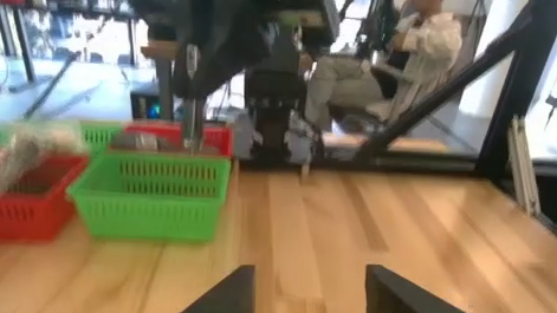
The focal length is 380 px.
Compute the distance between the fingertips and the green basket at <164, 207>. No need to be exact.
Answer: 296 mm.
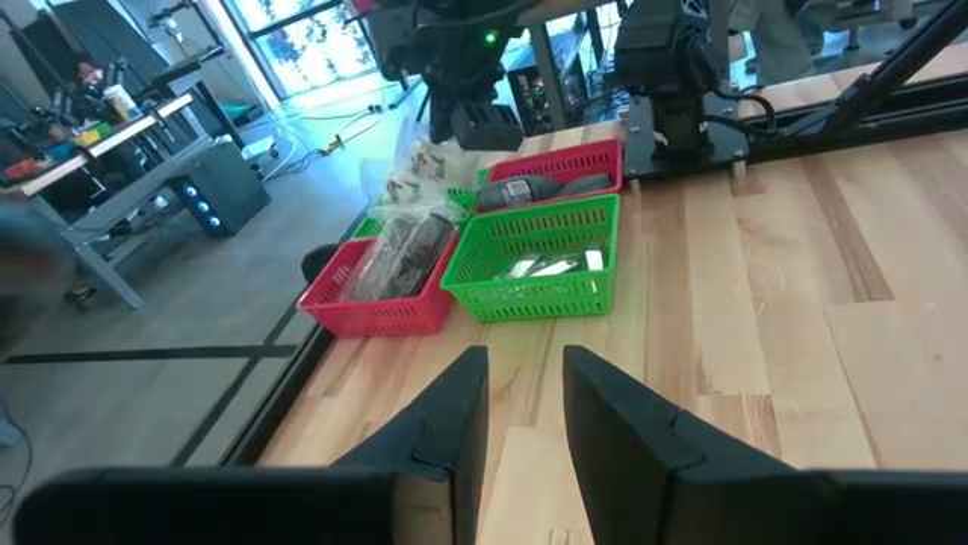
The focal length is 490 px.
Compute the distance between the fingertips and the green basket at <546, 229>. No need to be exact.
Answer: 391 mm.
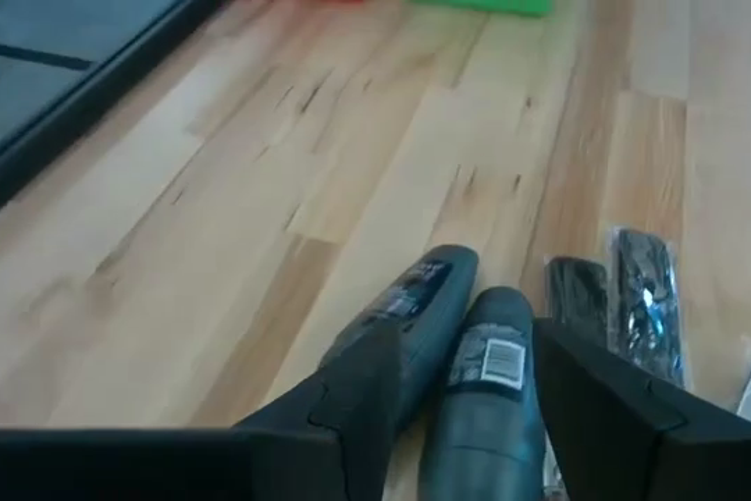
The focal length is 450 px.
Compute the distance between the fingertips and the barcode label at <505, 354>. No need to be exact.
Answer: 75 mm.
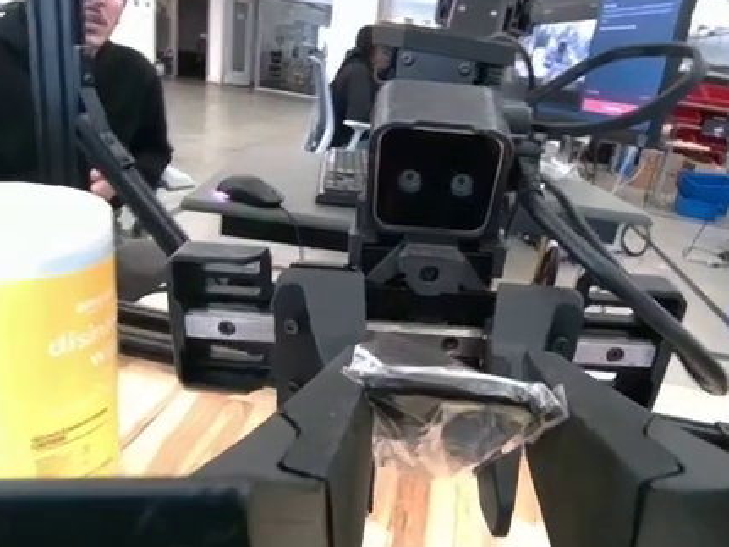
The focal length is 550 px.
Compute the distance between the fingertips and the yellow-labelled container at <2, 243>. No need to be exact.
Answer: 283 mm.
